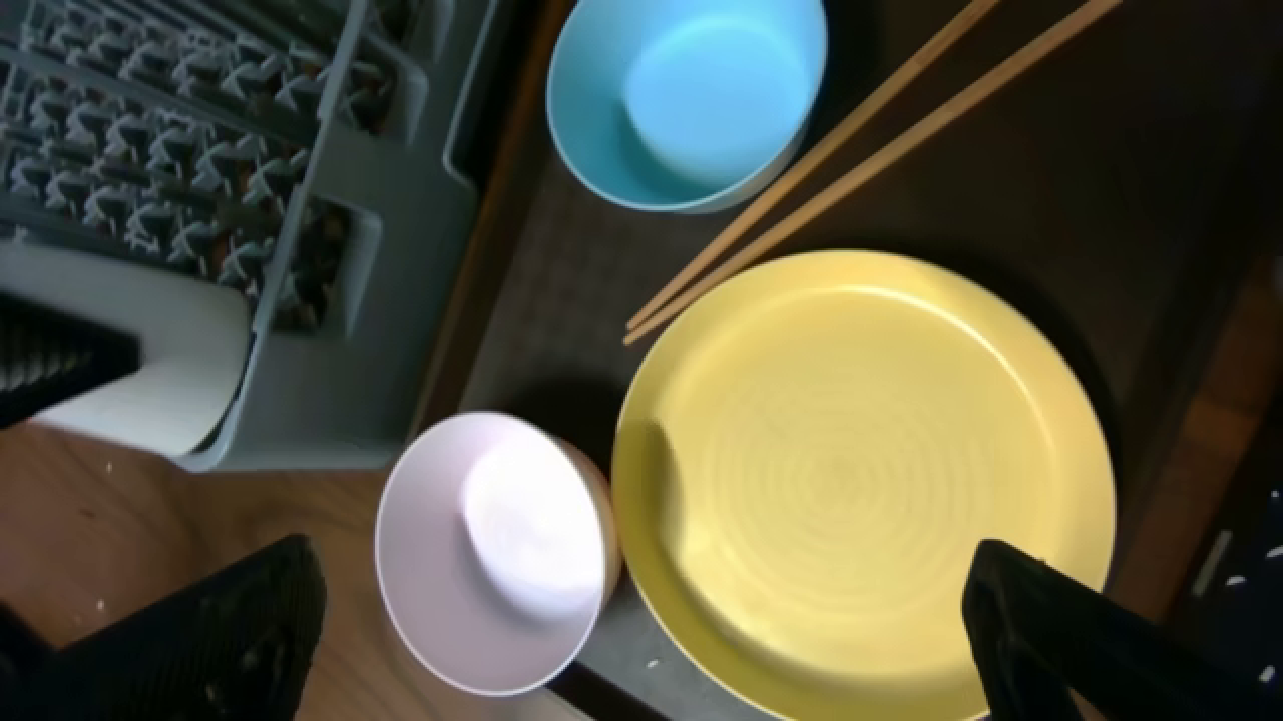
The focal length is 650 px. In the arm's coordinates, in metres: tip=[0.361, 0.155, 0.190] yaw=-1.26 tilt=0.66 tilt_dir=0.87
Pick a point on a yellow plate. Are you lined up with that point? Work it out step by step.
Yellow plate: pixel (863, 429)
Where the gripper would land if lowered vertically: (813, 490)
Error right in the image ≈ 0.021 m
Error up in the image ≈ 0.025 m
Image right, in the arm's axes = (cos(yaw), sin(yaw)) = (cos(-1.26), sin(-1.26)) = (0.306, -0.952)
Image up, in the arm's axes = (-sin(yaw), cos(yaw)) = (0.952, 0.306)
Move = error right × image right + error up × image up = 0.021 × (0.306, -0.952) + 0.025 × (0.952, 0.306) = (0.030, -0.012) m
Goal = tip + move = (0.361, 0.155) + (0.030, -0.012) = (0.391, 0.143) m
Length of the move = √(0.030² + (-0.012)²) = 0.032 m
Lined up (within 0.02 m)? 0.032 ≥ 0.02, so no
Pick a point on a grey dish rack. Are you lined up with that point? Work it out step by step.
Grey dish rack: pixel (349, 147)
Where the gripper would land if lowered vertically: (813, 490)
Error right in the image ≈ -0.180 m
Error up in the image ≈ 0.146 m
Image right, in the arm's axes = (cos(yaw), sin(yaw)) = (cos(-1.26), sin(-1.26)) = (0.306, -0.952)
Image up, in the arm's axes = (-sin(yaw), cos(yaw)) = (0.952, 0.306)
Move = error right × image right + error up × image up = -0.180 × (0.306, -0.952) + 0.146 × (0.952, 0.306) = (0.084, 0.216) m
Goal = tip + move = (0.361, 0.155) + (0.084, 0.216) = (0.445, 0.371) m
Length of the move = √(0.084² + 0.216²) = 0.232 m
Lined up (within 0.02 m)? 0.232 ≥ 0.02, so no
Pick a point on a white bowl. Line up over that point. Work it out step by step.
White bowl: pixel (496, 549)
Where the gripper would land if lowered vertically: (813, 490)
Error right in the image ≈ -0.157 m
Error up in the image ≈ -0.036 m
Image right, in the arm's axes = (cos(yaw), sin(yaw)) = (cos(-1.26), sin(-1.26)) = (0.306, -0.952)
Image up, in the arm's axes = (-sin(yaw), cos(yaw)) = (0.952, 0.306)
Move = error right × image right + error up × image up = -0.157 × (0.306, -0.952) + (-0.036) × (0.952, 0.306) = (-0.082, 0.138) m
Goal = tip + move = (0.361, 0.155) + (-0.082, 0.138) = (0.279, 0.293) m
Length of the move = √((-0.082)² + 0.138²) = 0.161 m
Lined up already (within 0.02 m)? 0.161 ≥ 0.02, so no
